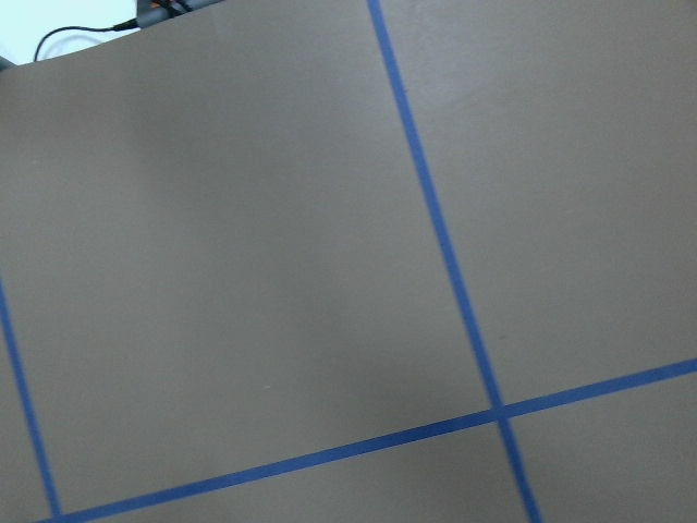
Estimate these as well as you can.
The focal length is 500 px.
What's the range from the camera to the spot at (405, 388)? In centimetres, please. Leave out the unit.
40.5
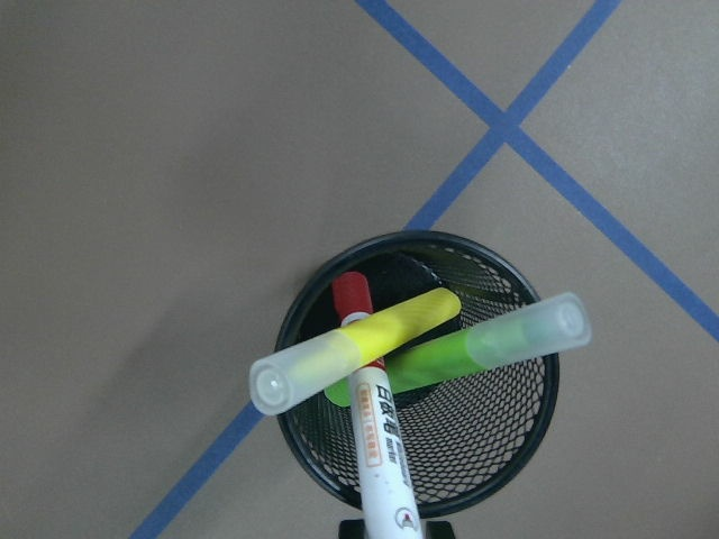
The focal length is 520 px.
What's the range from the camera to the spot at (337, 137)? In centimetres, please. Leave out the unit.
24.9
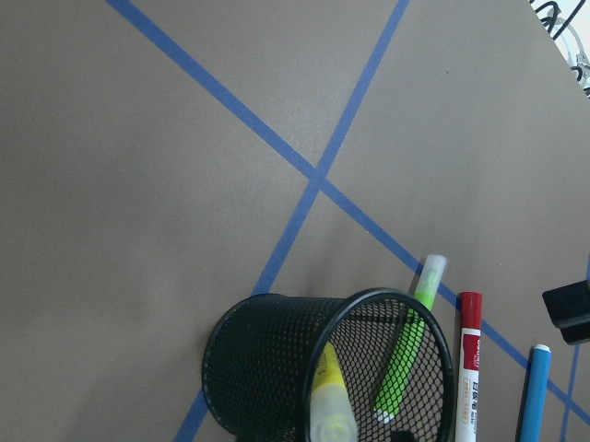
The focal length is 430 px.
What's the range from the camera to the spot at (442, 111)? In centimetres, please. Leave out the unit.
38.7
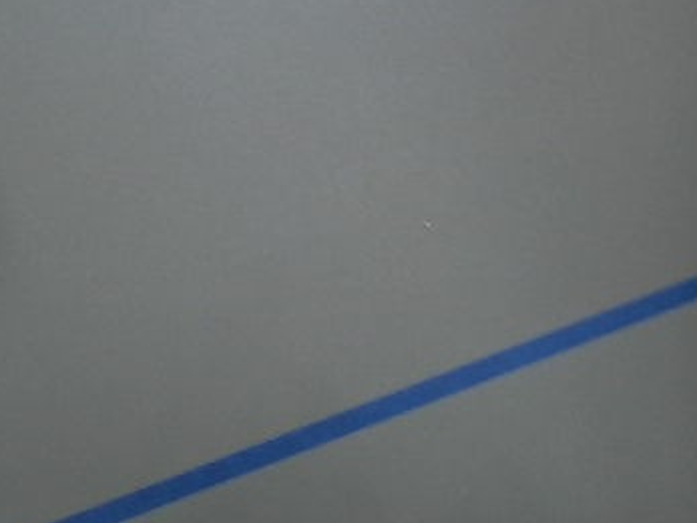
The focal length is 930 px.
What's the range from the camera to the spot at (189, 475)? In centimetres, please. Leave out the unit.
37.0
